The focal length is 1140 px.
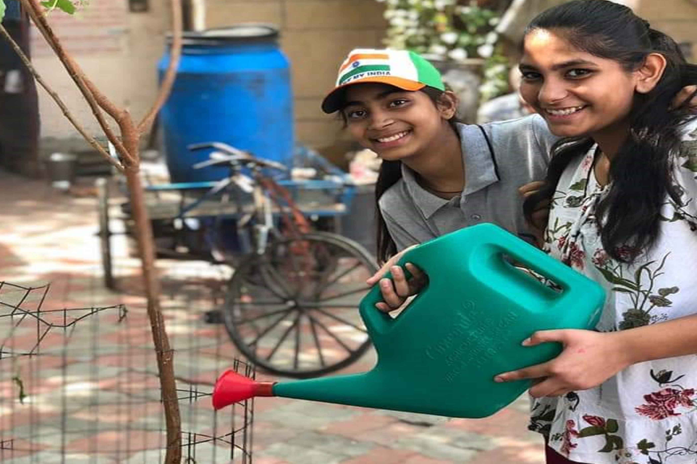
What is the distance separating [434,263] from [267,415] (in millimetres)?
2628

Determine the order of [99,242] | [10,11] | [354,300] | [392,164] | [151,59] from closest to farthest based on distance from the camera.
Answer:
[10,11], [392,164], [354,300], [99,242], [151,59]

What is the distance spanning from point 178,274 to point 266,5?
118 inches

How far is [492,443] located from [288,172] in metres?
2.12

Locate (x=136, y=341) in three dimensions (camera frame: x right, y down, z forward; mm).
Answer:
(-959, 493, 5133)

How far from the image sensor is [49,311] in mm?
1903

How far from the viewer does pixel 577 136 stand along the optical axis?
1.83m

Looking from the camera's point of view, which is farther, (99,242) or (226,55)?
(99,242)

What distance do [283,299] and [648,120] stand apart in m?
3.38

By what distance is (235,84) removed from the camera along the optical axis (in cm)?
595

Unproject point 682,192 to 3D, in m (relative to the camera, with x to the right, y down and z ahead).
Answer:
(0.48, -0.06, 1.65)

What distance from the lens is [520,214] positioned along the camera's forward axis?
215 cm

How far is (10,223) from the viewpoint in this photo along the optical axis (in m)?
7.83

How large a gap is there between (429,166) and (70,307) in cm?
377

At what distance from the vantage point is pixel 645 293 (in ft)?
5.56

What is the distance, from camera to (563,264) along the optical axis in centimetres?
172

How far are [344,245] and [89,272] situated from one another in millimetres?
2186

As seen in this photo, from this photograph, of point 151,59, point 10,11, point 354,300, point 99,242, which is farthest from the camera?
point 151,59

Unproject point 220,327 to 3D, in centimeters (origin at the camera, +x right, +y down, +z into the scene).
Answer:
(-60, 45, 534)

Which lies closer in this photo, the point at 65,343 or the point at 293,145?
the point at 65,343

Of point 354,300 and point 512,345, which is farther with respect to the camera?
point 354,300

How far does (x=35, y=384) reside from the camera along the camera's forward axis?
180 inches

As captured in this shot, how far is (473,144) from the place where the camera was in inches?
85.7
